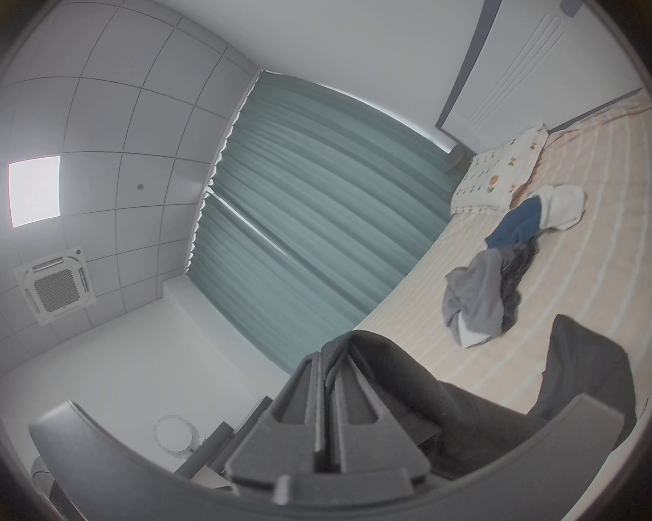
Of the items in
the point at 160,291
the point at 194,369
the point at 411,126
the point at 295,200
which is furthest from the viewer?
the point at 160,291

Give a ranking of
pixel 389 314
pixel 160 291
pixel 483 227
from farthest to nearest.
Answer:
1. pixel 160 291
2. pixel 389 314
3. pixel 483 227

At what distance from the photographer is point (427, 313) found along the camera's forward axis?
2.245 ft

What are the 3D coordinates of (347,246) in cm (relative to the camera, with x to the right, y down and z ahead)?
(20.4, -13.0, 172.9)

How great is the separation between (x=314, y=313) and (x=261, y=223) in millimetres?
1192

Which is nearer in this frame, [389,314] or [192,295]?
[389,314]

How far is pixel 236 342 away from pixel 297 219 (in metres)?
2.071

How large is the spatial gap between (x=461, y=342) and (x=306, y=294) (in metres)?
1.724

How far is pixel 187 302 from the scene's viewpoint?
2459mm

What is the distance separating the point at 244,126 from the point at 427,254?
2336 mm

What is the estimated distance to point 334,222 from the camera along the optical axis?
1.715 m

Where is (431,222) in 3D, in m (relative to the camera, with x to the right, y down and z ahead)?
(0.902, -0.326, 1.438)

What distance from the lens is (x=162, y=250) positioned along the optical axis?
2.081m

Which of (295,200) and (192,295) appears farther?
(192,295)

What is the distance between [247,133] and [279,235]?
1286 millimetres

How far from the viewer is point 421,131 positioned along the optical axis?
4.076 ft

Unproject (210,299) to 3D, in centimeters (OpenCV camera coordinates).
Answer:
(-190.0, 65.7, 268.9)

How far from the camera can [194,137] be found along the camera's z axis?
1525 mm

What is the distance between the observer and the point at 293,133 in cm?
161.9

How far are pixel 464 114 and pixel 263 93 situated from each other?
206.5 centimetres

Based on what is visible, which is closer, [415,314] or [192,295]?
[415,314]

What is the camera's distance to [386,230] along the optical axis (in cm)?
157.7

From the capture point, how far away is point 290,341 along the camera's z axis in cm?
227.3
